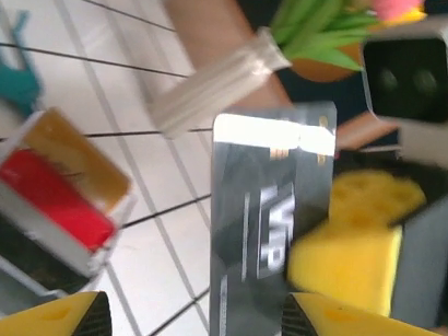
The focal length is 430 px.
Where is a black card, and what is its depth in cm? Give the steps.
Location: (273, 154)
Edges: (270, 335), (274, 109)
Size in the image = sqrt((274 - 270)^2 + (335 - 109)^2) = 226 px
Physical size ≈ 8.3 cm
Distance = focal length * physical size / size in the image = 430 * 8.3 / 226 = 15.8 cm
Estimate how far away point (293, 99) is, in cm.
75.1
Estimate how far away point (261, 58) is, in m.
0.495
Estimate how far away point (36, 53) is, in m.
0.440
